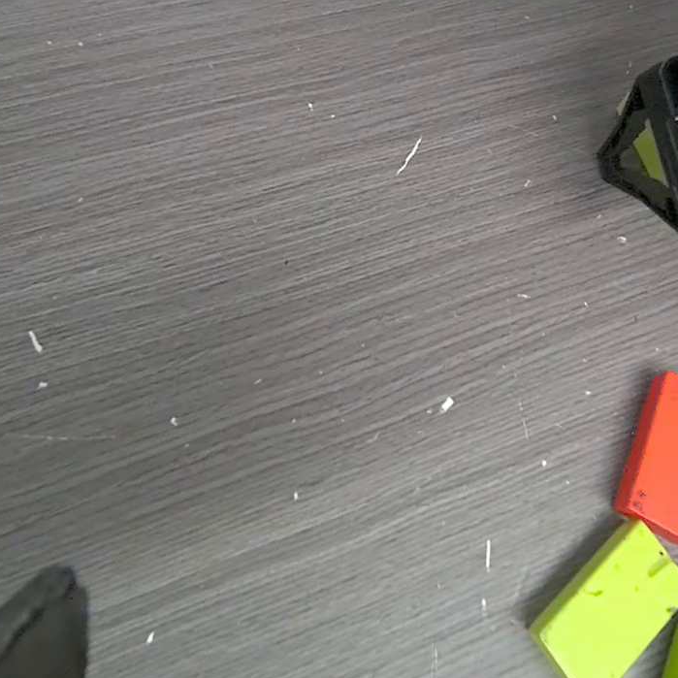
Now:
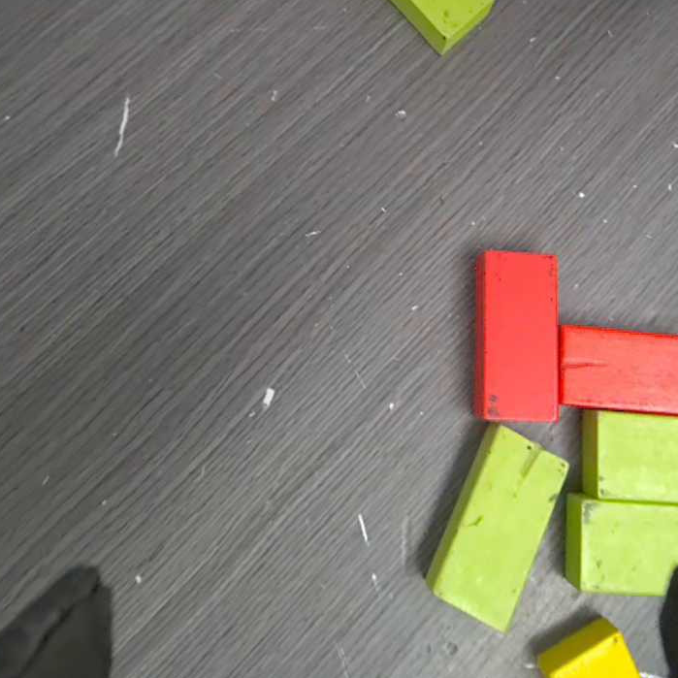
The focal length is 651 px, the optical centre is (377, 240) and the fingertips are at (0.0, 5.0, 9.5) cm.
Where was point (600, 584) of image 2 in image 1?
out of view
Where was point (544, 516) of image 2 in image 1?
[656, 624]
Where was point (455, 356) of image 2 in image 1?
[610, 449]
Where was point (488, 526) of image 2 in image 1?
[606, 603]
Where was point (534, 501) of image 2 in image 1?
[653, 604]
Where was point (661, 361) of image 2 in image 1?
out of view
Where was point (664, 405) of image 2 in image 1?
out of view
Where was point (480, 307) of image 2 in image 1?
[647, 417]
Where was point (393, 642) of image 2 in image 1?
[482, 671]
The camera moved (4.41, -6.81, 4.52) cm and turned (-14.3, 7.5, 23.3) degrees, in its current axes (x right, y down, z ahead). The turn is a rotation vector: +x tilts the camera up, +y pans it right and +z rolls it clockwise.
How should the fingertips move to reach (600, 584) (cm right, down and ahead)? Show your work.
In image 1: out of view, so can't triangulate
Depth ≈ 23.0 cm
Right of the camera ≈ 7.9 cm
Down from the camera ≈ 11.4 cm
From the fingertips = (right, down, depth) − fingertips = (7.9, 11.4, 23.0) − (0.0, 5.0, 9.5) = (7.9, 6.4, 13.5) cm
If I closed now, would that point be between the fingertips? no
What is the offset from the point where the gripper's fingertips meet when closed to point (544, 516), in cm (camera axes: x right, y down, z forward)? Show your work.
In image 1: (656, 624)
Lens distortion: small
Without the rotation = (656, 624) rotated by (14.3, -7.5, -23.3) degrees = (624, 317)
Parallax in y = 317 − 516 = -199 px
Pixels from centre = 317 − 240 = 77 px
Depth = (focal length × move down − pixels from centre × move ahead) / parallax = (651 × (-6.81) − 77 × 4.52) / (-199) = (-4433.31 − 348.04) / (-199) = -4781.35 / (-199) = 24.0 cm
Right of the camera ≈ 6.1 cm
Down from the camera ≈ 9.6 cm
From the fingertips = (right, down, depth) − fingertips = (6.1, 9.6, 24.0) − (0.0, 5.0, 9.5) = (6.1, 4.6, 14.5) cm
If I closed now, would that point be between the fingertips? no
